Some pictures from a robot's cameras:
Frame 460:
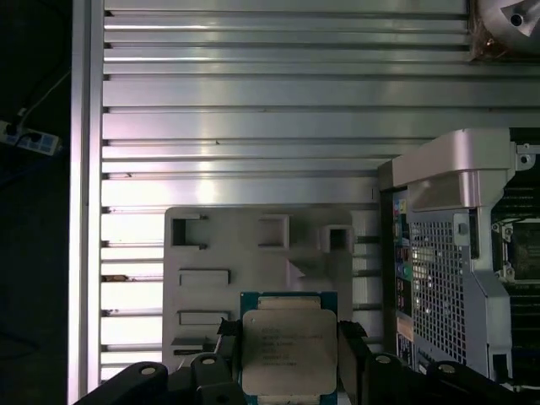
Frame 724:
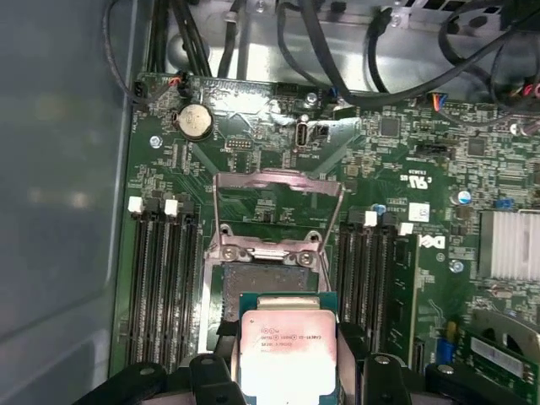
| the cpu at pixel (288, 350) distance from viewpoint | 15cm |
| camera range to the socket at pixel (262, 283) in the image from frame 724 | 20cm |
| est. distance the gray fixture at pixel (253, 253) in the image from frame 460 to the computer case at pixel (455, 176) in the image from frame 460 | 22cm |
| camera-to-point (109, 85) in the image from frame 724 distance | 18cm |
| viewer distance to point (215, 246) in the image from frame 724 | 20cm |
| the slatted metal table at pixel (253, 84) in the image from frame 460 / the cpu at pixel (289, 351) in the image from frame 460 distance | 33cm |
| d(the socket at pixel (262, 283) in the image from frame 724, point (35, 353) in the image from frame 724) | 12cm |
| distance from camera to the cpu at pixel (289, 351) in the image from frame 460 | 15cm |
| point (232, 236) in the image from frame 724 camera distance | 21cm |
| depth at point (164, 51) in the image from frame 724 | 23cm |
